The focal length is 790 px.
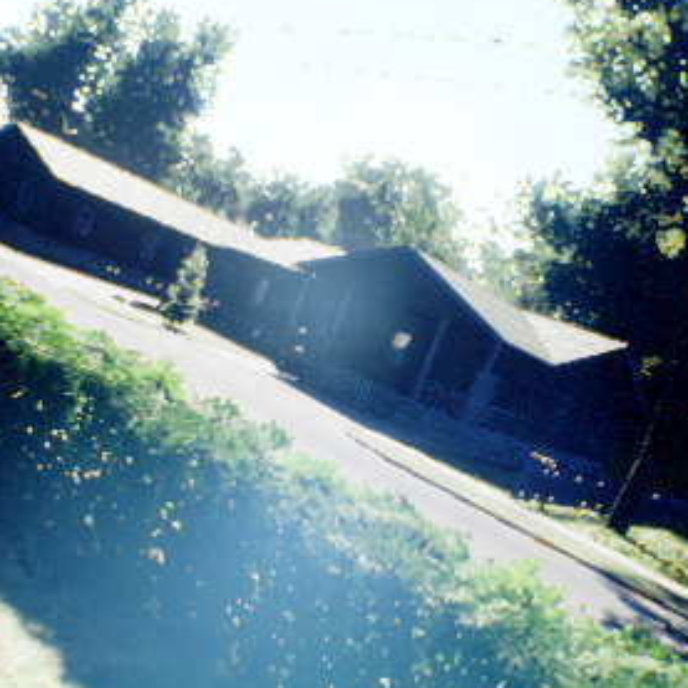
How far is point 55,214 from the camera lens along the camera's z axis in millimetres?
46035

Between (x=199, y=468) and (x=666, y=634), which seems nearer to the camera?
(x=199, y=468)

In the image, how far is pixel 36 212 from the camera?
151ft

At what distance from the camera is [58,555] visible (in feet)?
23.2

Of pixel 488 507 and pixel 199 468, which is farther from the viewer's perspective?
pixel 488 507

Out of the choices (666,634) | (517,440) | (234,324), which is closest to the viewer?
(666,634)

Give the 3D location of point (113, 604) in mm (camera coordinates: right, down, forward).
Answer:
(-2028, 2297, 6731)

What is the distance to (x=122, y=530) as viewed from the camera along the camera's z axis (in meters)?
6.91

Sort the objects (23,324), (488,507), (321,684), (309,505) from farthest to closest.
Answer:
(488,507)
(23,324)
(309,505)
(321,684)

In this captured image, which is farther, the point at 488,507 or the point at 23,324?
the point at 488,507

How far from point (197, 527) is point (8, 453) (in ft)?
9.38

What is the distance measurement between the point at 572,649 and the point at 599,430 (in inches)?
1449

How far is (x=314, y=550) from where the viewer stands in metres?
5.56

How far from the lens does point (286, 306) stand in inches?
1690

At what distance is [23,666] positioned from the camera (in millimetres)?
5288

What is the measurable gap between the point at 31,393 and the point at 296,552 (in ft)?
13.0

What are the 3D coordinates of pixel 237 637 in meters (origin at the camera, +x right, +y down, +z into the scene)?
(-0.88, 2.40, 6.29)

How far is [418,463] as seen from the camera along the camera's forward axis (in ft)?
73.0

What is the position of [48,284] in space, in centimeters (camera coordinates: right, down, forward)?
(-1177, -226, 3135)

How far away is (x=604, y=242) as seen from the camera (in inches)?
1930

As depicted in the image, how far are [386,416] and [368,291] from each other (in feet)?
18.7

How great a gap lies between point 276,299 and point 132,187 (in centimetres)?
1569

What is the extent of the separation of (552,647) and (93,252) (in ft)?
156
